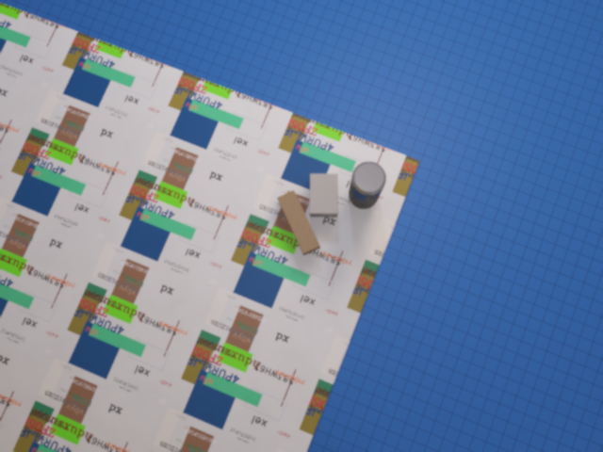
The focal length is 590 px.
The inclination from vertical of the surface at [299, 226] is 90 deg.
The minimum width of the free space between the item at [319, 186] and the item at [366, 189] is 1.9 cm.
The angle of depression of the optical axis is 81 deg.
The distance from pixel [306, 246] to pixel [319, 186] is 10.3 cm.
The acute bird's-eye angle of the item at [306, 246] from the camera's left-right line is 65 deg.
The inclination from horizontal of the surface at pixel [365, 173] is 0 deg.
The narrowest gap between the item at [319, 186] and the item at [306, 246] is 0.7 cm.
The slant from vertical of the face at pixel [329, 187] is 90 deg.
